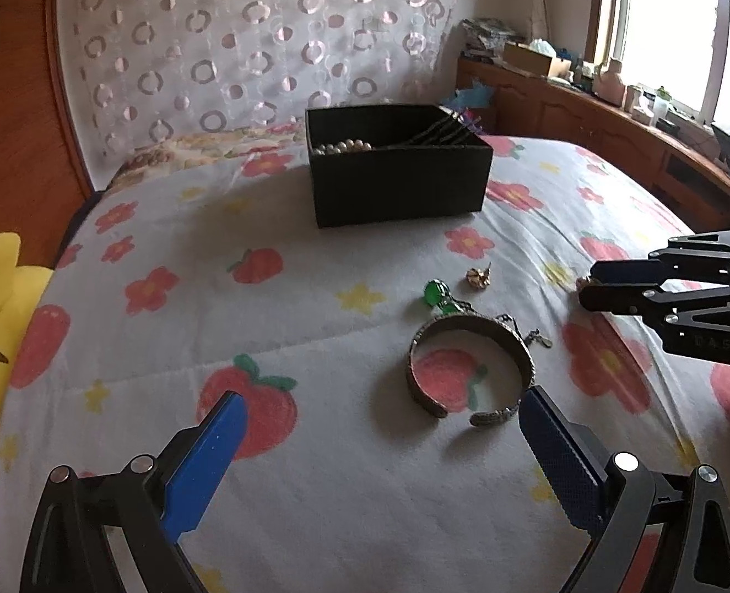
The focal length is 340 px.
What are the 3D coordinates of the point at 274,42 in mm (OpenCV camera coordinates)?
(-524, -1400, 1441)

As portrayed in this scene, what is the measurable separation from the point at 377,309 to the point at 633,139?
142.1 cm

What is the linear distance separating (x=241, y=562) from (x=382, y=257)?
0.597ft

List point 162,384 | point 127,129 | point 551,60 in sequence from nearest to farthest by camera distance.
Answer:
point 162,384 < point 551,60 < point 127,129

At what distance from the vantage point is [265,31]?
1.377 metres

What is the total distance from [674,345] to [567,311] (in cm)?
7.6

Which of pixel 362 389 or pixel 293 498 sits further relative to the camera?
pixel 362 389

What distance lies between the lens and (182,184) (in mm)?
300

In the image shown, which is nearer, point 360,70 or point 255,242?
point 255,242

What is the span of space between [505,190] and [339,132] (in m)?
0.163

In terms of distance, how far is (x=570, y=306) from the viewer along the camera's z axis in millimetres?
181

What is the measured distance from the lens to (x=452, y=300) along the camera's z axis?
0.606 feet

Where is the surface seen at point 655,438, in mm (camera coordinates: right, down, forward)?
(149, 74, 115)

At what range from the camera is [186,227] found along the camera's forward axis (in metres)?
0.244

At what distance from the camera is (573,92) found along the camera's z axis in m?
1.125

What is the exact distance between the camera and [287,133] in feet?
3.772

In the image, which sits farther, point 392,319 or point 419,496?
point 392,319

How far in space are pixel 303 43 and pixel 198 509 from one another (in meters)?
2.081

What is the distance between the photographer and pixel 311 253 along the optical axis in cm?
21.6

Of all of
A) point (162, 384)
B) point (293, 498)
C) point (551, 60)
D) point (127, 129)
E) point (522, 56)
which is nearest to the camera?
point (293, 498)

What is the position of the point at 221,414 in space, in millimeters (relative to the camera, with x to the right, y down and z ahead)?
(-44, 36, 93)

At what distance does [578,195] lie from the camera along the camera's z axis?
286 mm

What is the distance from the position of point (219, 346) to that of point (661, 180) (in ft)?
4.746
